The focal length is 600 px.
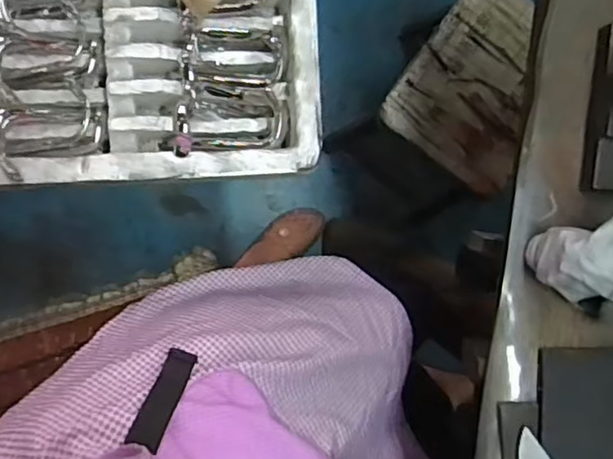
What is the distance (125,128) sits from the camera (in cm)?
55.1

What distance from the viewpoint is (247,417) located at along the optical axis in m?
0.475

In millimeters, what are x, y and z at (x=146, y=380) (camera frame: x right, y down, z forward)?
(-126, 118, 466)

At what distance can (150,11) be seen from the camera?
558mm

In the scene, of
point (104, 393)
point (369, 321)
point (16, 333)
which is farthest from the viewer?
point (369, 321)

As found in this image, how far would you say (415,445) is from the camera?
74.7 cm

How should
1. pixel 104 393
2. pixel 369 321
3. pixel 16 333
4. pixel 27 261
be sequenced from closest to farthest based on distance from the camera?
pixel 104 393 → pixel 16 333 → pixel 369 321 → pixel 27 261

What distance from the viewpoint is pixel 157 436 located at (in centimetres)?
41.5

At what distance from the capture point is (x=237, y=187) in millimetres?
1274

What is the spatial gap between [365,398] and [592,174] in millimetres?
296

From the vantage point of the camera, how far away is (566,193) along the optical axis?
0.516 meters

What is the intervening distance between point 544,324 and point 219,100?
368 millimetres

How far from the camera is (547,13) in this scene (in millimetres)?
504

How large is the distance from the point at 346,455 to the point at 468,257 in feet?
1.160

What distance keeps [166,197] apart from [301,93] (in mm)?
715

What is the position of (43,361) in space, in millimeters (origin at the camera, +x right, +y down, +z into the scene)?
(-262, 132, 583)

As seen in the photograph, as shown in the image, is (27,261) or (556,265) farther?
(27,261)

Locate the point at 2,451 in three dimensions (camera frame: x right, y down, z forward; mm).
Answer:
(-211, 155, 405)

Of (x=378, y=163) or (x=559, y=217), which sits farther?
(x=378, y=163)

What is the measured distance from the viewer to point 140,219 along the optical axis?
1241 mm

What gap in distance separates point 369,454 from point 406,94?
51.8 centimetres

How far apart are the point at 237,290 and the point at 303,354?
0.119 meters

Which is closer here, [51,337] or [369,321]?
[51,337]
